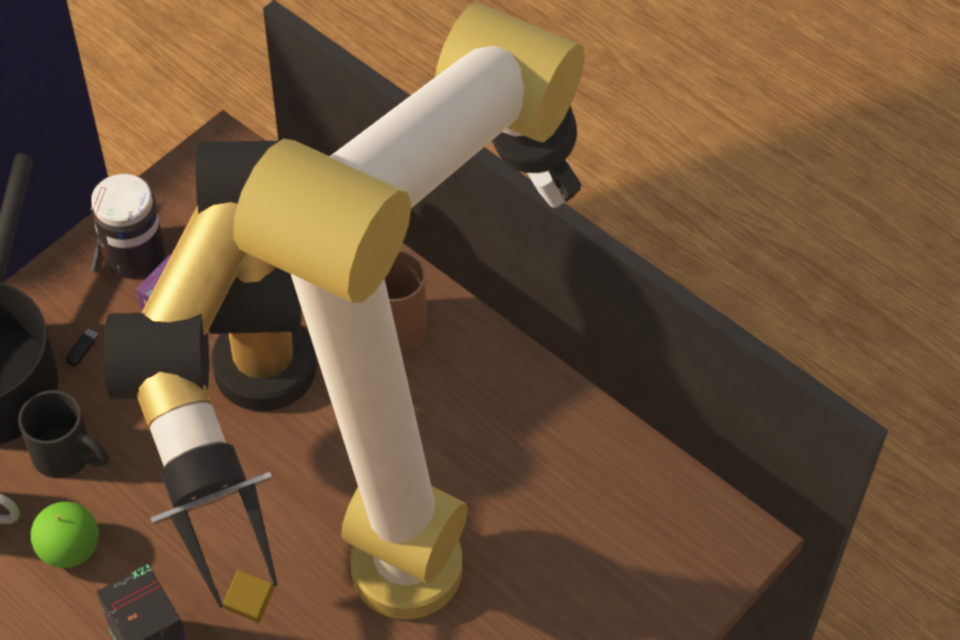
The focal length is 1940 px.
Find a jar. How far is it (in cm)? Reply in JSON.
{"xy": [128, 225], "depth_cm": 226.4}
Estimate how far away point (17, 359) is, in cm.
227.8
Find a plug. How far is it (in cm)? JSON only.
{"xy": [81, 348], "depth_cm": 228.1}
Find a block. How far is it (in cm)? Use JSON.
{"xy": [248, 596], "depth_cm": 196.6}
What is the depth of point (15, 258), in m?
2.910
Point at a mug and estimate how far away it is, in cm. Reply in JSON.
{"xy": [58, 435], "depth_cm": 222.1}
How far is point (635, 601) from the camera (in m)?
2.118
